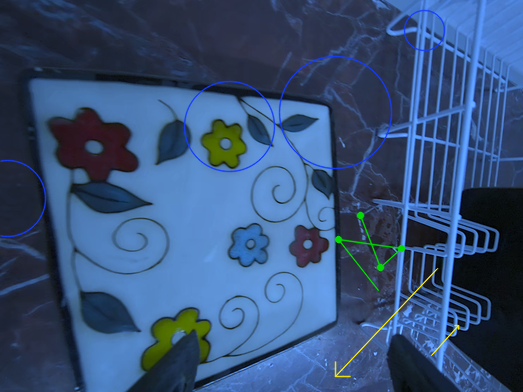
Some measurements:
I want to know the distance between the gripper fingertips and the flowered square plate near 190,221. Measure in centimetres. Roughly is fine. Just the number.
13
